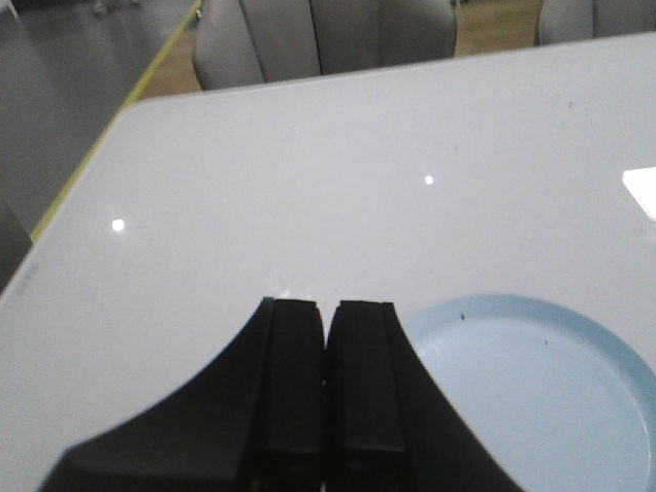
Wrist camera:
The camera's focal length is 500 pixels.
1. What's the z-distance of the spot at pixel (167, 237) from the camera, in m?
0.522m
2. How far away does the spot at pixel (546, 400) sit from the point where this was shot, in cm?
34.3cm
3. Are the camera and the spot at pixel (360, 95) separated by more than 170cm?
no
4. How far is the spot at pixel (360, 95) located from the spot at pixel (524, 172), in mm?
274mm
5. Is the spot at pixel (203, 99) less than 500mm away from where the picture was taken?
no
